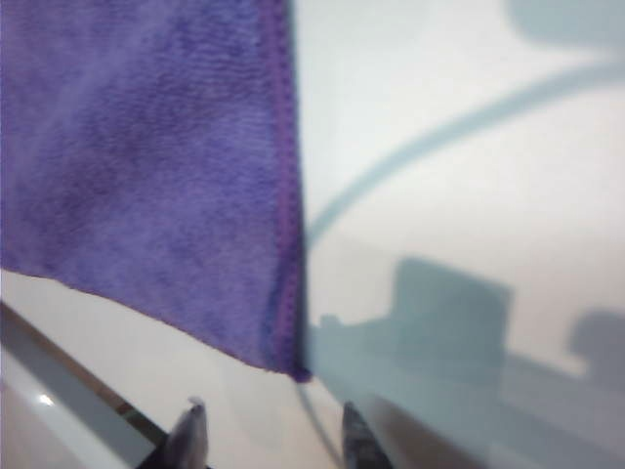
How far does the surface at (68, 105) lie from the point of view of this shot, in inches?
approx. 5.8 inches

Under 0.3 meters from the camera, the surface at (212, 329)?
yes

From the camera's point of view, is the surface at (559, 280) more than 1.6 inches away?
yes

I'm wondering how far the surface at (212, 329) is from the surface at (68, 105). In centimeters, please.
approx. 8.9 centimeters

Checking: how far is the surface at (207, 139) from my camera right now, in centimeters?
approx. 12.0 centimeters

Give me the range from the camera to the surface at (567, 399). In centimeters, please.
approx. 8.4 centimeters

